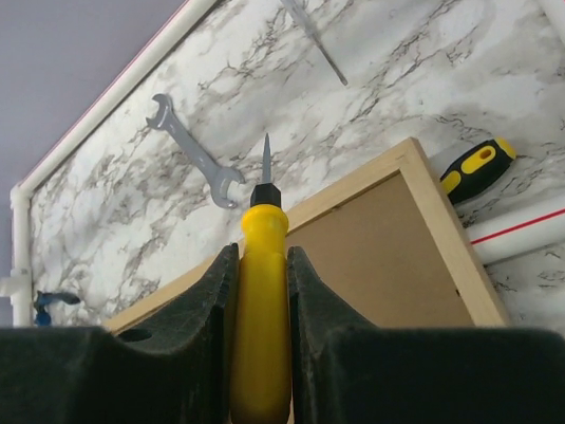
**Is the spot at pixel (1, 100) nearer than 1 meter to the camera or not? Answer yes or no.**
yes

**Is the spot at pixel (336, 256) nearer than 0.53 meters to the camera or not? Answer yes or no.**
yes

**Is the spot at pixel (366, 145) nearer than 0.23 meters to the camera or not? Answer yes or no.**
no

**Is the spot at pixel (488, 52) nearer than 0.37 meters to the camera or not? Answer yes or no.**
yes

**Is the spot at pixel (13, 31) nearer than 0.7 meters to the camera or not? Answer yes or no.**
yes

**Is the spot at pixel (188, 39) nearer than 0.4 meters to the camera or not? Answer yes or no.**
no

